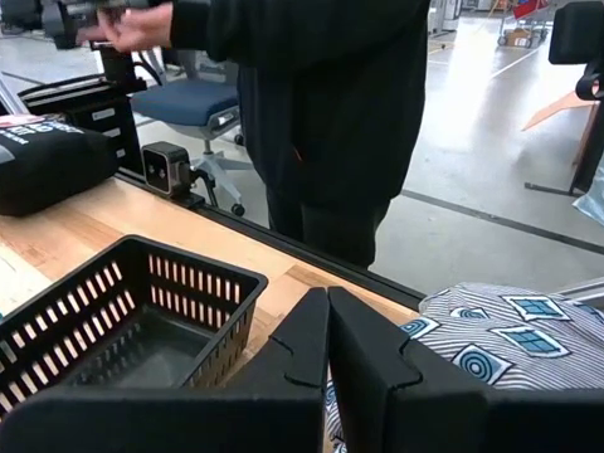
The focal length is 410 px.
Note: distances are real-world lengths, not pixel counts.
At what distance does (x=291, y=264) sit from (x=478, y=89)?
371.5 centimetres

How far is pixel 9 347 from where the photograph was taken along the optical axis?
0.209 metres

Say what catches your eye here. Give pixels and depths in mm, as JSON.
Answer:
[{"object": "black basket", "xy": [73, 346], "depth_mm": 242}, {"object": "patterned cloth", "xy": [515, 346], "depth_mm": 170}]

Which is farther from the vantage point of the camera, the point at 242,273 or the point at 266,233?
the point at 266,233

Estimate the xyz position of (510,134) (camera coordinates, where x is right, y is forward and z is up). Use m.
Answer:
(1.358, 2.690, 0.603)

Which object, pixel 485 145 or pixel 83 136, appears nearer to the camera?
pixel 83 136

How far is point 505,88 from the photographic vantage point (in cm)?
348.7

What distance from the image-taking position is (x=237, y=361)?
242 millimetres

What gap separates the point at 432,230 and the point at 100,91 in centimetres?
140.7

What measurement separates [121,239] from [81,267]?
0.030 metres

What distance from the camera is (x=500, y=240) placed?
5.601 ft

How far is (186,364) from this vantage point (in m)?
0.248

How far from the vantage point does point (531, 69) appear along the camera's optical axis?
391.9cm

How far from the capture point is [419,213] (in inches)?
74.29

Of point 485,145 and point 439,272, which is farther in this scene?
point 485,145

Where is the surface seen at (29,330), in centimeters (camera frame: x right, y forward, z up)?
(-15.4, 22.3, -5.9)

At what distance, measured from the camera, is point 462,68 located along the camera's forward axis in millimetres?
4016

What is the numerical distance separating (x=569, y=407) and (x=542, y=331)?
0.569 feet
